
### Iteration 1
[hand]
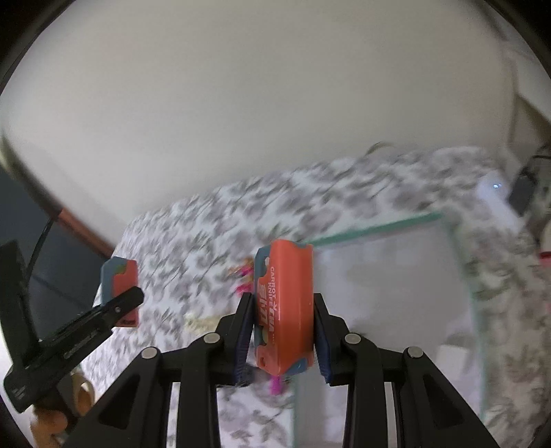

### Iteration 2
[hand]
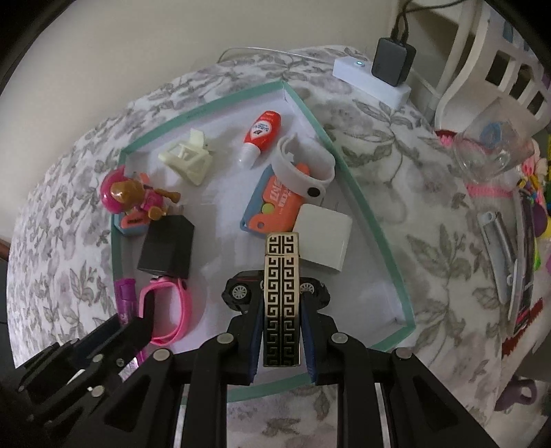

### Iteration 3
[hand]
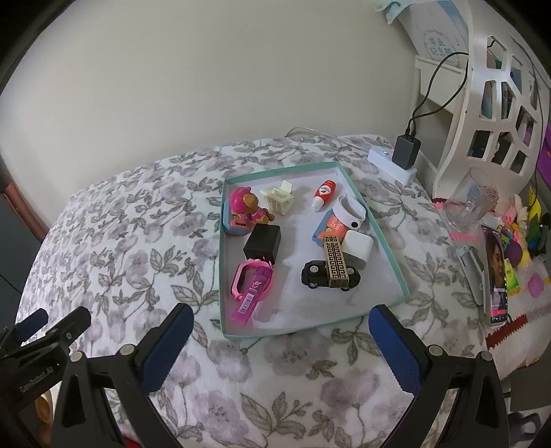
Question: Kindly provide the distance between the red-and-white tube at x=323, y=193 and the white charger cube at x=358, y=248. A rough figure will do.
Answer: ~125 mm

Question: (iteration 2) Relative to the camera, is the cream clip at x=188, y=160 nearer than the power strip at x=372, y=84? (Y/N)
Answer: Y

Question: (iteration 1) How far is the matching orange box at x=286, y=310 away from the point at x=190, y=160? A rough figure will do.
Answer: ~571 mm

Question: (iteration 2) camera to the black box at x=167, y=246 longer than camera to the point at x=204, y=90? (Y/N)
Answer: N

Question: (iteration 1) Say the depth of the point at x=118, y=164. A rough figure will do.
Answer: ~558 mm

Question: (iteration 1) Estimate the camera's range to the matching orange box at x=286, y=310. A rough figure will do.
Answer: ~90 mm

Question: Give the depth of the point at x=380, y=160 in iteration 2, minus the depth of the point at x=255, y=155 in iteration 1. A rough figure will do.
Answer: -297 mm

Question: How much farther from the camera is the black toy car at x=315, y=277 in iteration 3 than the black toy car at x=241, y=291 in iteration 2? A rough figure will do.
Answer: 116 mm

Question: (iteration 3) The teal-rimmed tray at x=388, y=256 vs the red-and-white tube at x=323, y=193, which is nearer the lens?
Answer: The teal-rimmed tray

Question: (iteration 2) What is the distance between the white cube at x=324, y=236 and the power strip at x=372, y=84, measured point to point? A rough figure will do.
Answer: ~244 mm

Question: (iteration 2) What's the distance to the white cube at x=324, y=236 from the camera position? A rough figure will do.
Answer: ~146 mm

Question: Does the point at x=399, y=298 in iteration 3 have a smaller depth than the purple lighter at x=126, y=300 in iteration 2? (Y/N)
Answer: N

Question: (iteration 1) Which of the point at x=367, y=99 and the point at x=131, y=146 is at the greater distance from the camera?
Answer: The point at x=131, y=146

